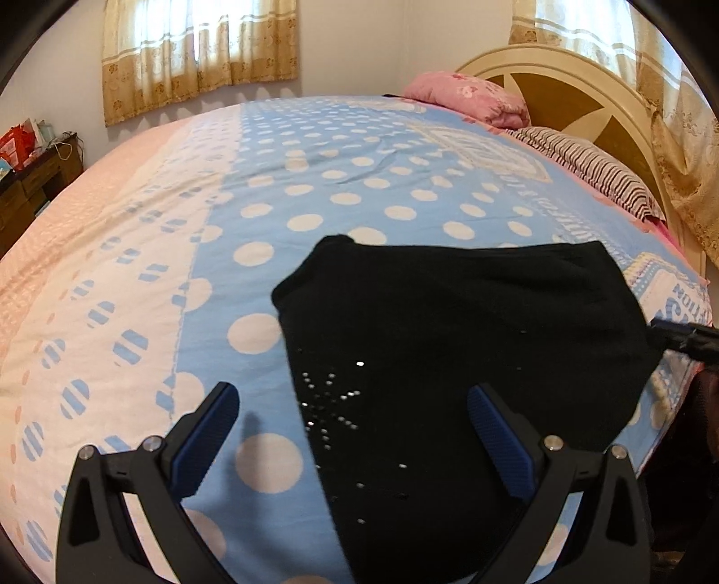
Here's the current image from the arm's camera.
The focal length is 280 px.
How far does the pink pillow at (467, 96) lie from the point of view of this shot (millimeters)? 819 mm.
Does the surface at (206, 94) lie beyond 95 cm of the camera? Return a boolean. True
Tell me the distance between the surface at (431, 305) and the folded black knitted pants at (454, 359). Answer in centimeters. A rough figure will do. 3 cm.
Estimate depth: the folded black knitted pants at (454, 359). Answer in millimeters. 115 mm.
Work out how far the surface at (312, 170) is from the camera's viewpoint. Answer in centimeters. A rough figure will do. 31 cm.
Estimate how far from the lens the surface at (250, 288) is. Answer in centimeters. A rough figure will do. 17 cm.
